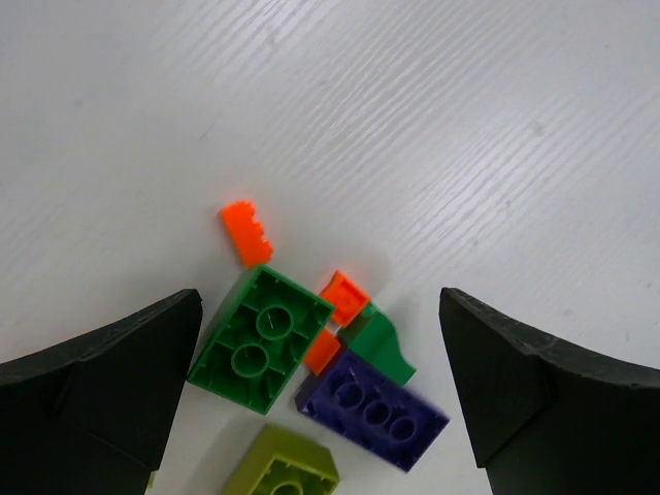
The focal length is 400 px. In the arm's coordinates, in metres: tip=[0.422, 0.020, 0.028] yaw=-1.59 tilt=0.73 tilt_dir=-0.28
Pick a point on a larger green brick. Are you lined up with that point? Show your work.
Larger green brick: at (271, 319)
Where the gripper would land if lowered straight down: (317, 297)
Error right in the image ≈ -0.017 m
Error up in the image ≈ -0.007 m
Image right, in the arm's axes = (cos(yaw), sin(yaw)) = (cos(-1.59), sin(-1.59)) = (-0.019, -1.000)
Image up, in the arm's axes = (-sin(yaw), cos(yaw)) = (1.000, -0.019)
Move = error right × image right + error up × image up = -0.017 × (-0.019, -1.000) + (-0.007) × (1.000, -0.019) = (-0.007, 0.017) m
Goal = tip + move = (0.422, 0.020) + (-0.007, 0.017) = (0.415, 0.037) m
Length of the move = √((-0.007)² + 0.017²) = 0.018 m
Lined up (within 0.02 m)? 0.018 < 0.02, so yes
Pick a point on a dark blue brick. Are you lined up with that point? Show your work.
Dark blue brick: at (352, 399)
Where the gripper would land if lowered straight down: (317, 297)
Error right in the image ≈ 0.015 m
Error up in the image ≈ -0.047 m
Image right, in the arm's axes = (cos(yaw), sin(yaw)) = (cos(-1.59), sin(-1.59)) = (-0.019, -1.000)
Image up, in the arm's axes = (-sin(yaw), cos(yaw)) = (1.000, -0.019)
Move = error right × image right + error up × image up = 0.015 × (-0.019, -1.000) + (-0.047) × (1.000, -0.019) = (-0.047, -0.014) m
Goal = tip + move = (0.422, 0.020) + (-0.047, -0.014) = (0.375, 0.006) m
Length of the move = √((-0.047)² + (-0.014)²) = 0.049 m
Lined up (within 0.02 m)? 0.049 ≥ 0.02, so no
